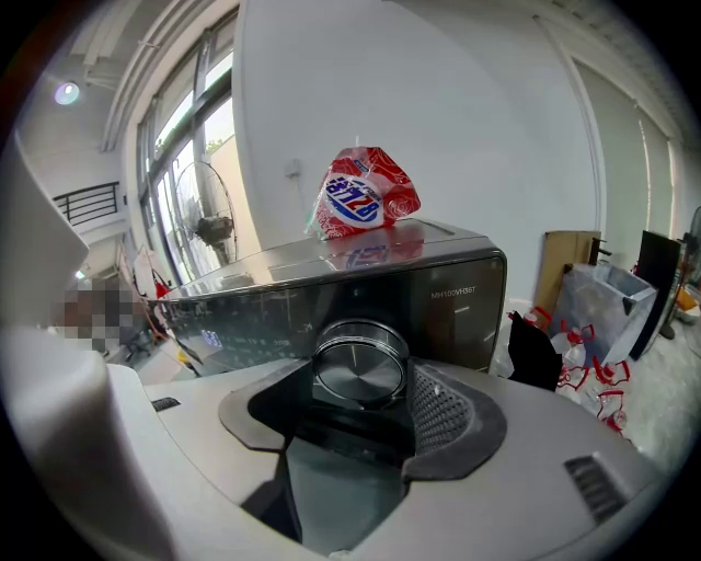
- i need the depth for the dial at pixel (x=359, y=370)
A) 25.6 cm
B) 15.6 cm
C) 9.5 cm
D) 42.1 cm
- C)
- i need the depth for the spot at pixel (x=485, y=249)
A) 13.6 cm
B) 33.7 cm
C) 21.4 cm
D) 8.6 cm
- D)
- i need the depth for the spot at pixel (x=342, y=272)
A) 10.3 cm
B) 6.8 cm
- A)
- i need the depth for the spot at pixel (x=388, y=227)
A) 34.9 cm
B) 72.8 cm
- A)
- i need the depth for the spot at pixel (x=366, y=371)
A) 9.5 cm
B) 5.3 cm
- A)
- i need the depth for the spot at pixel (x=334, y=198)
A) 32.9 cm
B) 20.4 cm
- A)
